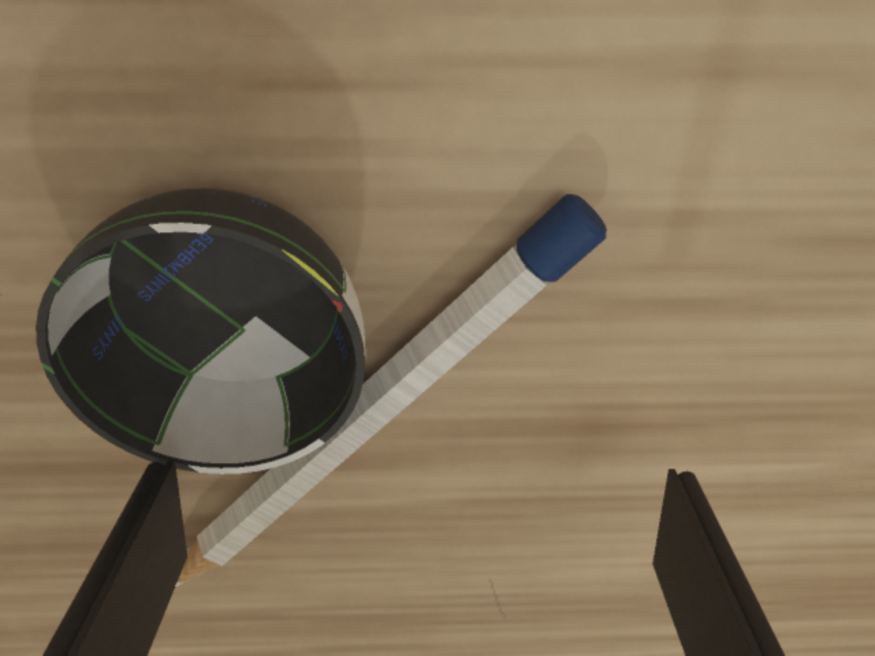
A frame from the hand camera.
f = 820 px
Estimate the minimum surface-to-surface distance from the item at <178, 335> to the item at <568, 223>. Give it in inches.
roughly 0.3 inches

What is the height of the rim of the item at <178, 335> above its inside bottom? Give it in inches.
roughly 0.7 inches

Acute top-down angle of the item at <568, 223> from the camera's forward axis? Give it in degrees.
roughly 45°

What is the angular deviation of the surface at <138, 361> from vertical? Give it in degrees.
roughly 27°

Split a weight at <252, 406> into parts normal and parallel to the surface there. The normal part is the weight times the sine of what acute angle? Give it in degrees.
roughly 21°

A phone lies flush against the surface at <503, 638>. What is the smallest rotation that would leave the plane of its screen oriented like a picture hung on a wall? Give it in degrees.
roughly 90°

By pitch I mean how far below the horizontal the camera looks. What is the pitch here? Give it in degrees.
roughly 53°

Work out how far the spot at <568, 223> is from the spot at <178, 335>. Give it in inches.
roughly 2.9 inches

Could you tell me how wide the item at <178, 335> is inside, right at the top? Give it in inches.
roughly 1.9 inches

